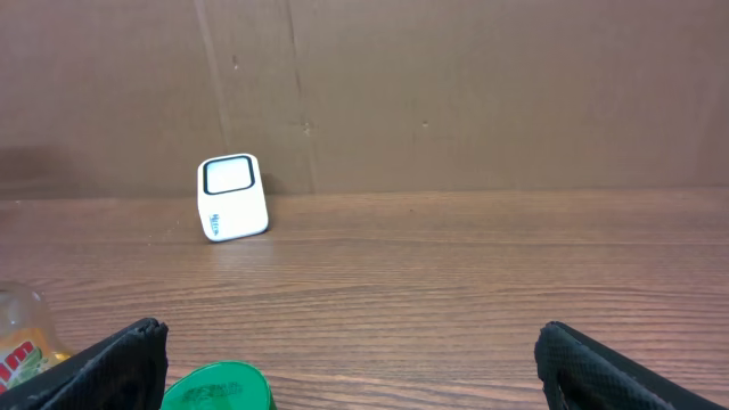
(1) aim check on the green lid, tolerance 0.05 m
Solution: no
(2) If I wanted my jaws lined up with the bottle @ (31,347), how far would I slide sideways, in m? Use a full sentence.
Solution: With respect to the gripper tips, the lateral displacement of the bottle @ (31,347) is 0.205 m to the left.
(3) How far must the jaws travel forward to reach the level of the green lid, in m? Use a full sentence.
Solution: For the fingertips to be even with the green lid, the arm must advance 0.073 m.
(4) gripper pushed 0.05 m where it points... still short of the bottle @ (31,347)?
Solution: yes
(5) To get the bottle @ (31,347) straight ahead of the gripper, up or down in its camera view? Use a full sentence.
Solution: Per the wrist feed, pointing the jaws at the bottle @ (31,347) needs a move down.
